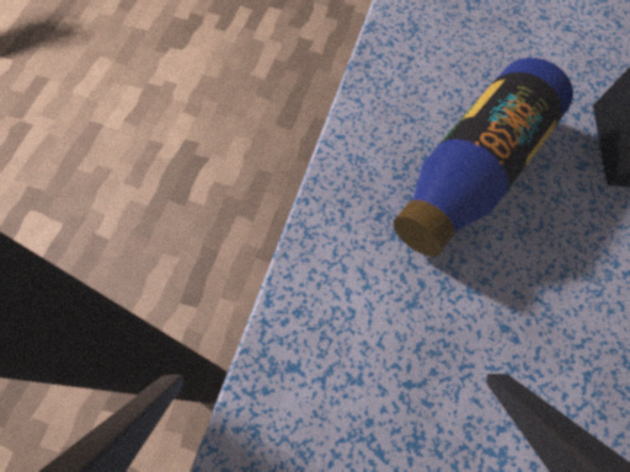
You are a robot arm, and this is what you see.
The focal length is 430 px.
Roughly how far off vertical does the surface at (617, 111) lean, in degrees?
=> 0 deg
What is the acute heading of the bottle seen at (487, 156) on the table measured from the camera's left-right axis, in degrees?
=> 50 deg
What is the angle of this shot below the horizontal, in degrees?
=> 67 deg
